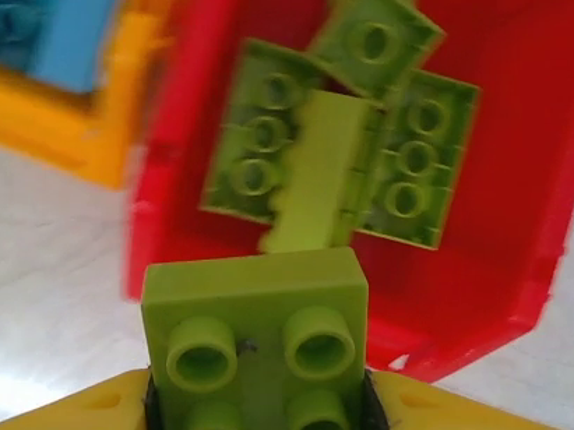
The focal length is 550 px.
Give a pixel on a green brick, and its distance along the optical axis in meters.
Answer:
(257, 374), 0.081 meters

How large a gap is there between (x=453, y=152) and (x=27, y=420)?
0.175 metres

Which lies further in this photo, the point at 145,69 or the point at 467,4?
the point at 467,4

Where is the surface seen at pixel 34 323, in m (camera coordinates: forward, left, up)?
(0.222, 0.105, -0.045)

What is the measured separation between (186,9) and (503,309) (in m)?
0.124

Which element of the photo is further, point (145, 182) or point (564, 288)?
point (564, 288)

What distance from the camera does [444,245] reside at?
0.669 ft

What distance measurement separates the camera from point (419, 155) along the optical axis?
207 millimetres

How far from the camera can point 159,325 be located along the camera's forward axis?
0.077 m

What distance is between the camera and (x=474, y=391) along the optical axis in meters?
0.248

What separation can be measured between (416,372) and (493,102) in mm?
98

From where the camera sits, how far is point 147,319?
0.076 m

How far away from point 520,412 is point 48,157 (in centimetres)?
22.6

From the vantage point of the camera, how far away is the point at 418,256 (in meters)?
0.213

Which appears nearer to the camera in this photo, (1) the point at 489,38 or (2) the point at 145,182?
(2) the point at 145,182

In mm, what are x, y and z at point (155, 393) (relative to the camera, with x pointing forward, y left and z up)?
(81, 20, -26)

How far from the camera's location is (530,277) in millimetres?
160

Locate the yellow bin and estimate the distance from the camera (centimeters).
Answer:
(23, 116), 17.3 centimeters

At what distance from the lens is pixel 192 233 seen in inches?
8.29
